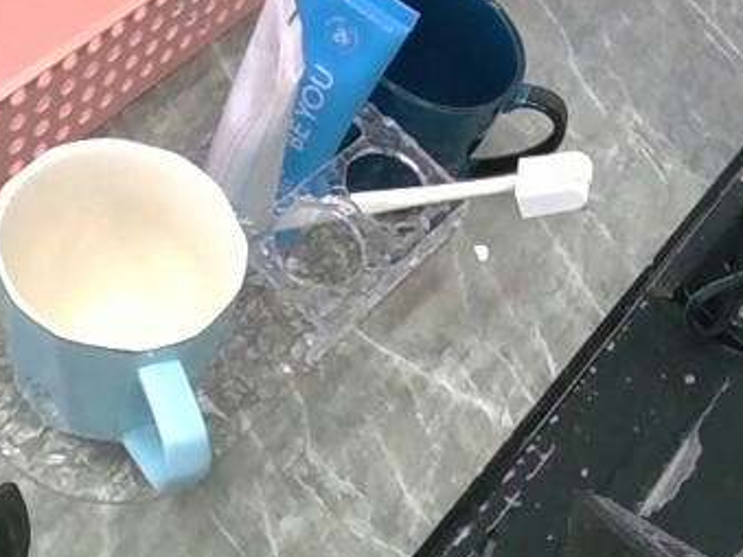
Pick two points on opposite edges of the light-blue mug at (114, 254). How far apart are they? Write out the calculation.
Real size: about 11.0 cm
Endpoints: (82, 438), (135, 142)
Apparent size = sqrt((135 - 82)^2 + (438 - 142)^2) = 301 px
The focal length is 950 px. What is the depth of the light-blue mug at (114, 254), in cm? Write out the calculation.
Depth = focal length * real size / apparent size = 950 * 11.0 / 301 = 34.7 cm
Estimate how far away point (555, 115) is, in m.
0.45
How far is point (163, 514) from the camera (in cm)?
39.6
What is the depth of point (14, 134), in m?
0.40
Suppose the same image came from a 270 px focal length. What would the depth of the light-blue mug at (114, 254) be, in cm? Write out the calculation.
Depth = focal length * real size / apparent size = 270 * 11.0 / 301 = 9.9 cm
